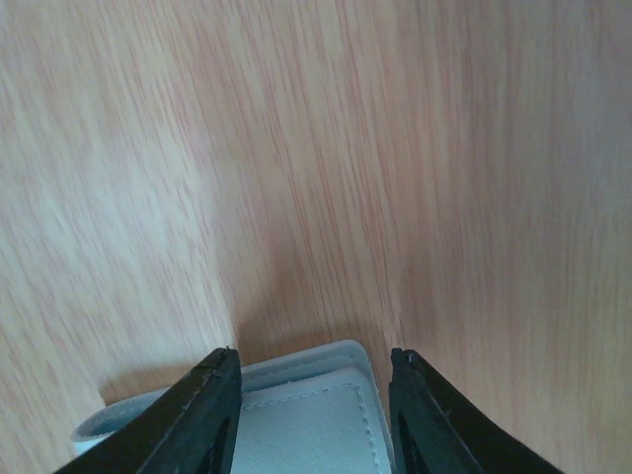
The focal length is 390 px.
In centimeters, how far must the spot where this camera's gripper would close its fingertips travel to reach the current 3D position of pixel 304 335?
1.1

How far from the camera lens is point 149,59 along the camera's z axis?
0.09 metres

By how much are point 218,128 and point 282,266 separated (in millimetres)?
37

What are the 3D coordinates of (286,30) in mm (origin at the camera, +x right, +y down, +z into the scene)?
(-6, -45, 85)

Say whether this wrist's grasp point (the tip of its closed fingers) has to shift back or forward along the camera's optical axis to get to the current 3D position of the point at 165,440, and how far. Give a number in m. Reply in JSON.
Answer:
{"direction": "back", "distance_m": 0.038}

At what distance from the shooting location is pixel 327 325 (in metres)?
0.10

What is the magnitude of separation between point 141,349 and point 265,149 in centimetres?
6.2

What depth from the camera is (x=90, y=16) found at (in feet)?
0.27

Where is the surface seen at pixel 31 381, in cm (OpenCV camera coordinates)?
(-7.6, 4.0, 10.3)

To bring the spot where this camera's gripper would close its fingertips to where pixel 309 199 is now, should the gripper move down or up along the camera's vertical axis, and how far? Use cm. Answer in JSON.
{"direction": "up", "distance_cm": 4.2}

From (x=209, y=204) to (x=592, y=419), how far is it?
12.5 centimetres

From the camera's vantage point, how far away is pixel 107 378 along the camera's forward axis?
0.341ft

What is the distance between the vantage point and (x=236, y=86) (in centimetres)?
8.8

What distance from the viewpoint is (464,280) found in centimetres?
10.1

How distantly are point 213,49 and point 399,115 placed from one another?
4.5 cm

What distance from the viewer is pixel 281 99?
0.291 ft

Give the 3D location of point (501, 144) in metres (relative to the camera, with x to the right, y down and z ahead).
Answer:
(0.045, -0.022, 0.093)

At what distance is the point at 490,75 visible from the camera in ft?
0.29

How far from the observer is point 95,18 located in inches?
3.28

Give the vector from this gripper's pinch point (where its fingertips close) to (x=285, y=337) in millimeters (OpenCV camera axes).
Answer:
(-8, -6, 7)

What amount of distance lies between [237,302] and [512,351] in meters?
0.08

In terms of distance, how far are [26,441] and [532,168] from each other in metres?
0.15
